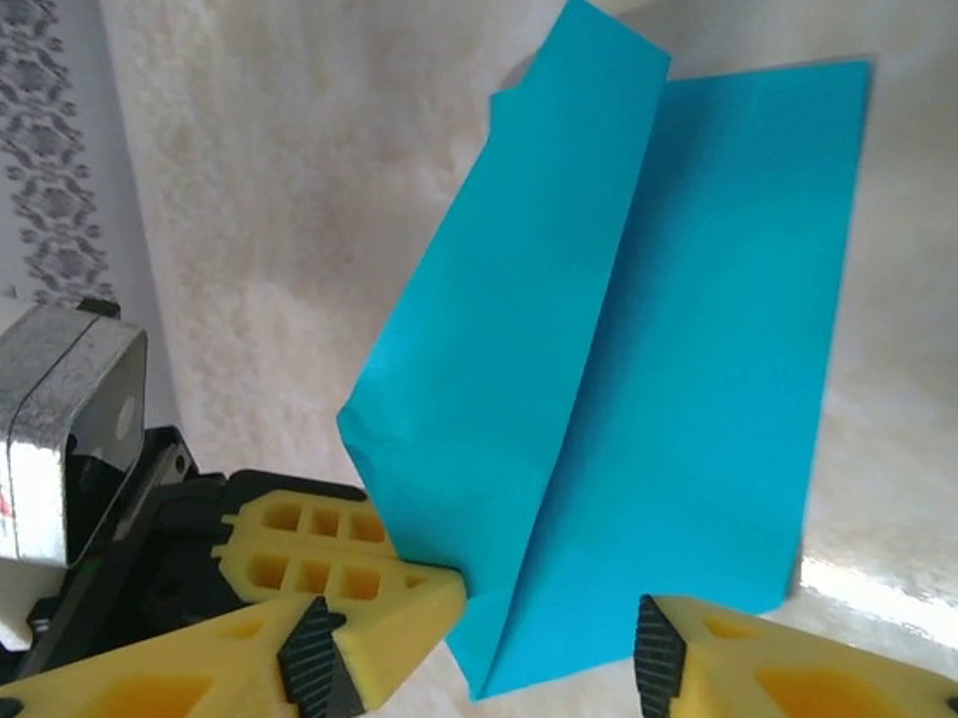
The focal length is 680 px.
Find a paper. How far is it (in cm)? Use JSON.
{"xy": [581, 481], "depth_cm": 17.5}
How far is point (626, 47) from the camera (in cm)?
11.8
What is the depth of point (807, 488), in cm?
12.9
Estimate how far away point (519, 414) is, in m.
0.15
